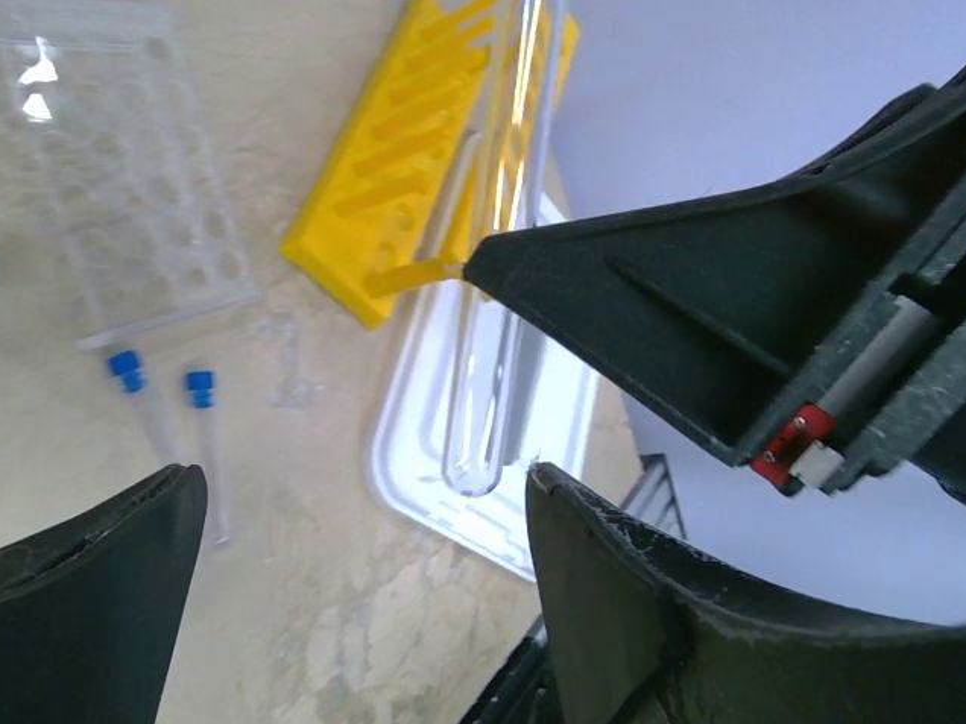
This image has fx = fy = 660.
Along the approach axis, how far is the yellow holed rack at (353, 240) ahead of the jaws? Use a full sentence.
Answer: For the fingertips to be even with the yellow holed rack at (353, 240), the arm must advance 22.5 cm.
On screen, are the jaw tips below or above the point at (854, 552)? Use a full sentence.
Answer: The jaw tips appear above the point at (854, 552) in the photo.
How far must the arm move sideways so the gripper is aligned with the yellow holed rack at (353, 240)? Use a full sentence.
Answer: The off-center distance of the yellow holed rack at (353, 240) from the gripper centerline is 1.7 cm left.
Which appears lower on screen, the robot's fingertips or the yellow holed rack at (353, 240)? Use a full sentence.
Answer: The robot's fingertips are lower in the 2D image.
